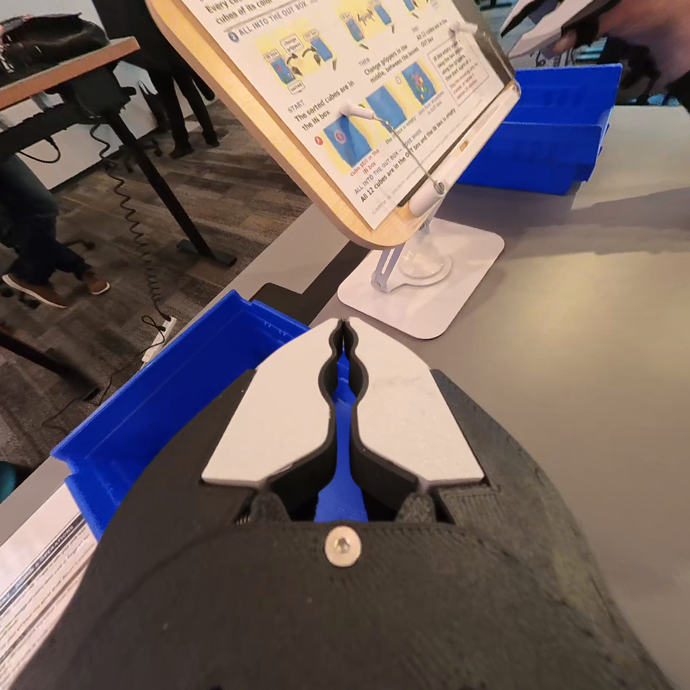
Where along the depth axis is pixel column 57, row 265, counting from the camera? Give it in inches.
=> 72.2 in
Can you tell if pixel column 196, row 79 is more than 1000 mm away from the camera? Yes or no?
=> Yes
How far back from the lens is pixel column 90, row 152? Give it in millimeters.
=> 3237 mm
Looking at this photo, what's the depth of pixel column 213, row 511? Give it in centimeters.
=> 5.8 cm
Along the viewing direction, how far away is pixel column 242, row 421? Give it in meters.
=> 0.077 m
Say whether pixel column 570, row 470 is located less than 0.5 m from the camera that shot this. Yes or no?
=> Yes
